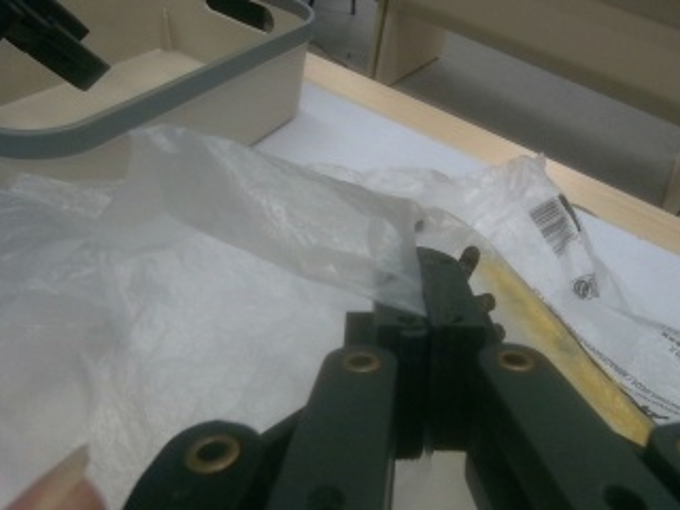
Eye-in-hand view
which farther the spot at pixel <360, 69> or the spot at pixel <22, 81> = spot at pixel <360, 69>
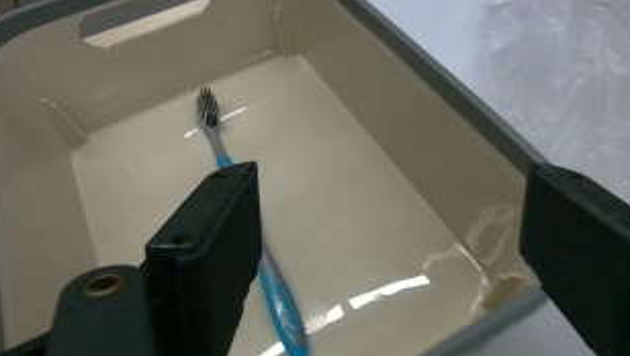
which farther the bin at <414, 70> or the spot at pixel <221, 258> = bin at <414, 70>
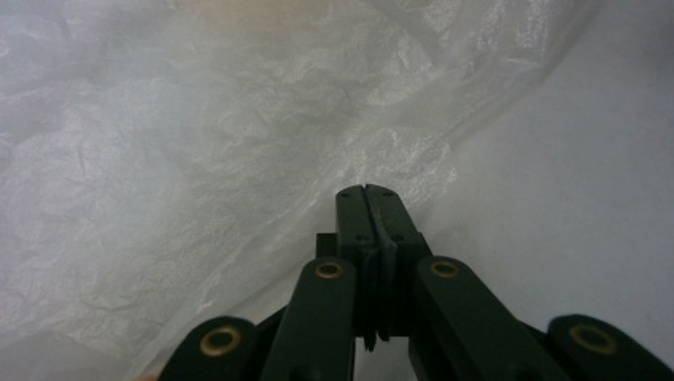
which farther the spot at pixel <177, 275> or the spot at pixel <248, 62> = spot at pixel <248, 62>
